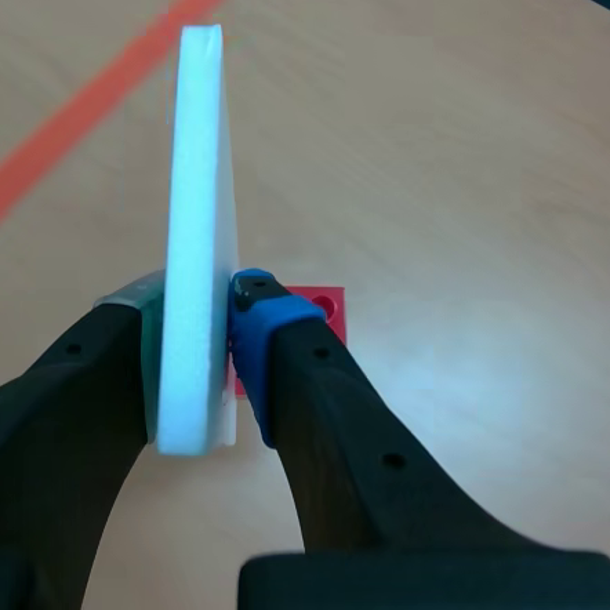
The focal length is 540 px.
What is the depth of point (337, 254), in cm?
25.1
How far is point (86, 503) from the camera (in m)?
0.09
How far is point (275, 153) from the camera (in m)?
0.27
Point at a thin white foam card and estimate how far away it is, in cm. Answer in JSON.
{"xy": [195, 153], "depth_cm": 9.6}
